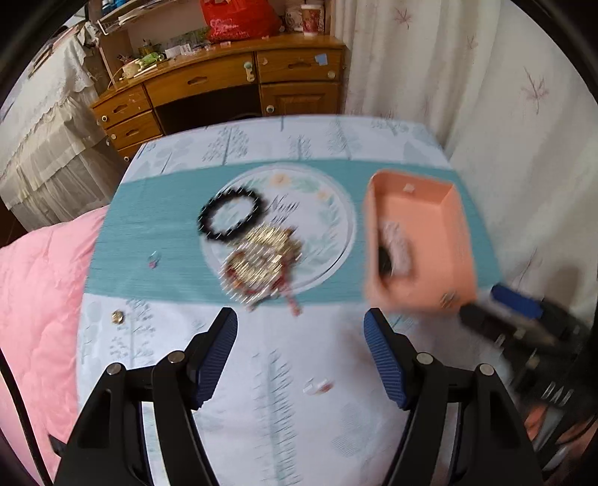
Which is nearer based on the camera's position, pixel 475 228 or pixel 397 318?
pixel 397 318

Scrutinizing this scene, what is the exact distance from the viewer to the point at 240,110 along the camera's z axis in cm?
89.8

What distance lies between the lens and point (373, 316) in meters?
0.105

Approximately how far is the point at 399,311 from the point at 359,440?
14.9 centimetres

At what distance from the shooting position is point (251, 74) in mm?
701

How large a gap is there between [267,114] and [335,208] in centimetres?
82.9

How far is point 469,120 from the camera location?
0.868ft

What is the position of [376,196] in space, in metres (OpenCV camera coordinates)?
(0.110, -0.081, 0.303)

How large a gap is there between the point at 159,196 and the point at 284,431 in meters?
0.382

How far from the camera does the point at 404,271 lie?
25.8cm

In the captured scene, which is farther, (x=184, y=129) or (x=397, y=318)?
(x=184, y=129)

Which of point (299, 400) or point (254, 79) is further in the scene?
point (254, 79)

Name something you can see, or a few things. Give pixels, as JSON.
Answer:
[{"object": "black bracelet", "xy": [229, 214]}]

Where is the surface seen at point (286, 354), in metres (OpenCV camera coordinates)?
(-0.012, 0.104, 0.223)

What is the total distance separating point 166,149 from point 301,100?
2.261 ft

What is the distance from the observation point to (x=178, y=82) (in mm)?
661

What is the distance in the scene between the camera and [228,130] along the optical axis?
399 mm

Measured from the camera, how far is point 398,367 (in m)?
0.071
